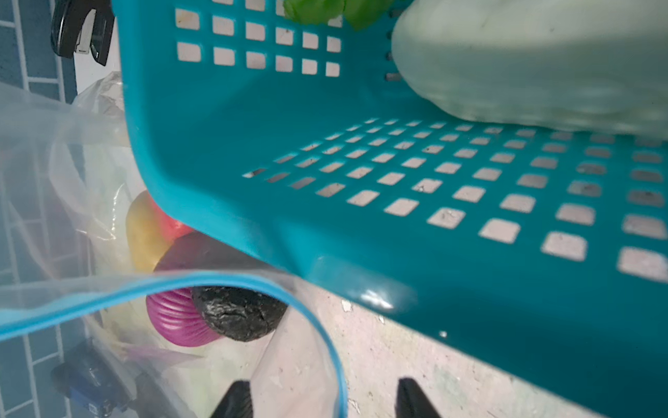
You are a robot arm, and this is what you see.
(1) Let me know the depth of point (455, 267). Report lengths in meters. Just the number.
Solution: 0.062
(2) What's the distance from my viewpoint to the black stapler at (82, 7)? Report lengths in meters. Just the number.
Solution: 0.333
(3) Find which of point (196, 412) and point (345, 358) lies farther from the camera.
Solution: point (196, 412)
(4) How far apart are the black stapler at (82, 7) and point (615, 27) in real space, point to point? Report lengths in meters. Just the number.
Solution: 0.429
